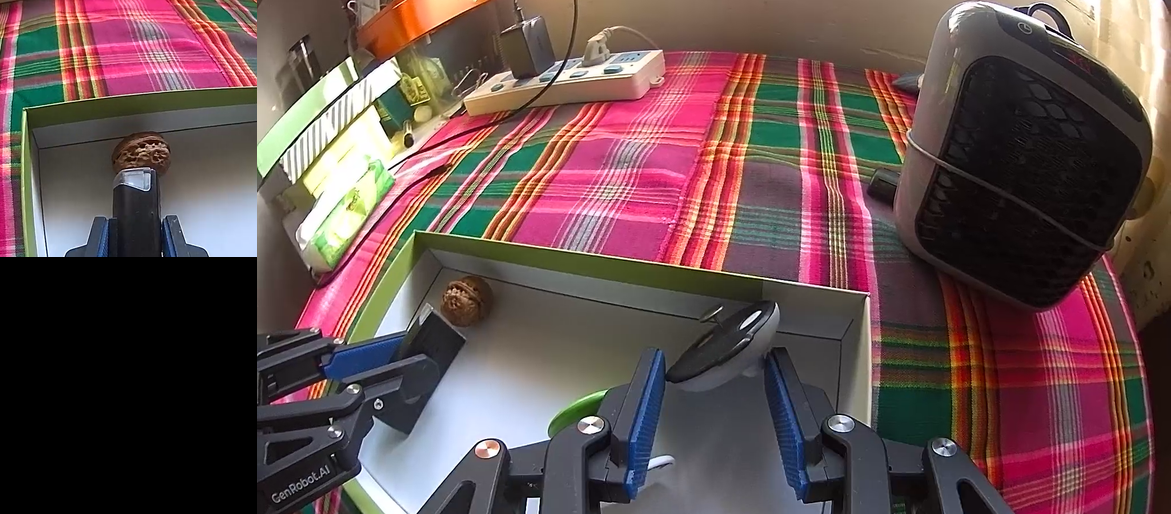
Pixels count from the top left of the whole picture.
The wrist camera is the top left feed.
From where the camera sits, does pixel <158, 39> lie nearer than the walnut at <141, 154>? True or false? false
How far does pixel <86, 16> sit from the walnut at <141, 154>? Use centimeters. 17.5 centimeters
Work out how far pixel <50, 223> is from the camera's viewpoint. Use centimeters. 13.0 centimeters
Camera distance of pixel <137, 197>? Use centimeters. 11.4 centimeters
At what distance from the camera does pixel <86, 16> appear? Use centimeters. 25.0 centimeters
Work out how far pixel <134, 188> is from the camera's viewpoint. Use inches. 4.6 inches
